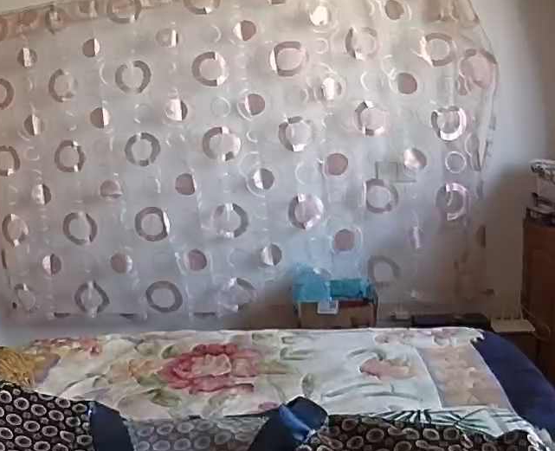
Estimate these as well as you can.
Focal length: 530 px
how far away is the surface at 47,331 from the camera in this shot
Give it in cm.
roughly 222.2 cm
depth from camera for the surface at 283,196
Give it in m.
roughly 2.150 m
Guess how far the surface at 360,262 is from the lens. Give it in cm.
roughly 216.1 cm
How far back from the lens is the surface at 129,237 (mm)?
roughly 2171 mm
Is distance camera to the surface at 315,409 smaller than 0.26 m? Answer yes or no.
no
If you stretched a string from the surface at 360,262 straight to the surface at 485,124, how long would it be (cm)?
roughly 79.2 cm
